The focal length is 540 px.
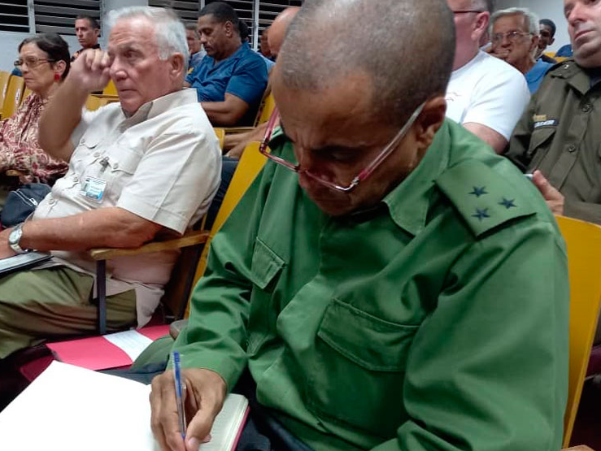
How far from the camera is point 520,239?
662 mm

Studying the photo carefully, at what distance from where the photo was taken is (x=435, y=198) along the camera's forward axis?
0.76 meters

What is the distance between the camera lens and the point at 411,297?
73 cm

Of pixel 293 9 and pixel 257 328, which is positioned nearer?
pixel 257 328

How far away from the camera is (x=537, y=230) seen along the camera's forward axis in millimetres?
671

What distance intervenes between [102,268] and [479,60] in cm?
161

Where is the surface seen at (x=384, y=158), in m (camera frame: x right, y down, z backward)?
(0.11, -0.09, -0.71)

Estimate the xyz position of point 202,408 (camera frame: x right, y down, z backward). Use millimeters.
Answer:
(-152, 283, -825)

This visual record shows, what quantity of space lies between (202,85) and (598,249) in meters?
3.28

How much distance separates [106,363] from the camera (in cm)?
134

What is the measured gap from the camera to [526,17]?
3.47 meters

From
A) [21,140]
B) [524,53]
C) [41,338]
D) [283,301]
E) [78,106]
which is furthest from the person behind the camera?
[524,53]

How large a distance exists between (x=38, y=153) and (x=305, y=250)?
6.91 ft

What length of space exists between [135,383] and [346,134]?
0.61 meters

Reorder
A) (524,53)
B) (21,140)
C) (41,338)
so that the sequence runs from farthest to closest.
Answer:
(524,53) > (21,140) > (41,338)

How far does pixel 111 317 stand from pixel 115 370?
489mm

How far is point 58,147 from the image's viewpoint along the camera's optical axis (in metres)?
2.12

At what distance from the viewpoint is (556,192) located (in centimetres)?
150

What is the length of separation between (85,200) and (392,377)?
1293 millimetres

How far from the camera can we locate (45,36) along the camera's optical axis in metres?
2.78

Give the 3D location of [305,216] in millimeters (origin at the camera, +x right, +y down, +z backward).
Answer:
(8, -15, -935)

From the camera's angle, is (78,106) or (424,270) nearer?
(424,270)
